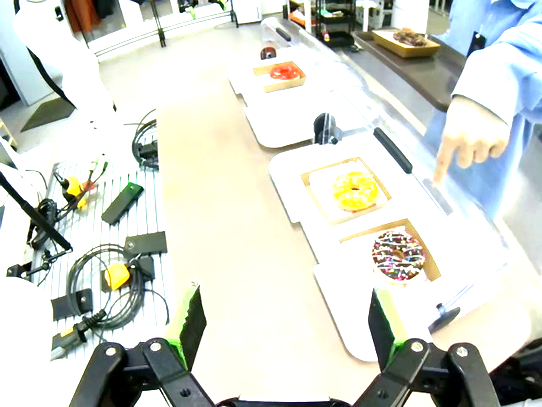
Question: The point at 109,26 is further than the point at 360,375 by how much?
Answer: ~277.9 cm

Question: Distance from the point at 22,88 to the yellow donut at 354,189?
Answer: ~460.0 cm

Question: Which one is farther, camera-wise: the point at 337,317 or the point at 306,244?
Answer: the point at 306,244

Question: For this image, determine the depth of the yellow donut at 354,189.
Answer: ~60.8 cm

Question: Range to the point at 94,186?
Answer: ~88.3 cm

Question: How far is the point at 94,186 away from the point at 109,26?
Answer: ~371.4 cm

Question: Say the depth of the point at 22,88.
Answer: ~292.6 cm

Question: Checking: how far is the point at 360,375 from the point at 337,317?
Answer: ~10.2 cm

